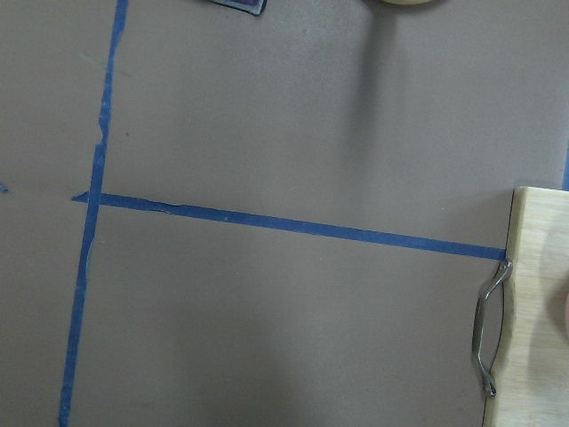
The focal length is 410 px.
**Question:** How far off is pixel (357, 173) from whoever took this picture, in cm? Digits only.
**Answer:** 35

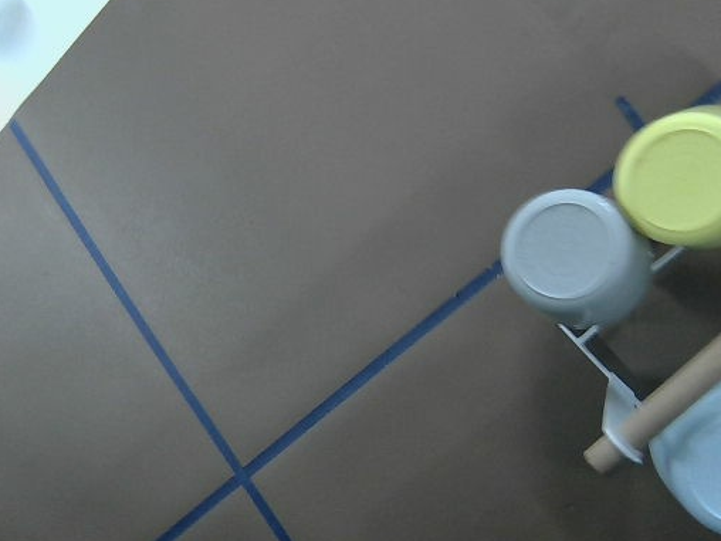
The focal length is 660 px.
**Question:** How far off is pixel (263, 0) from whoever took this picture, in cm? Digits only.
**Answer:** 54

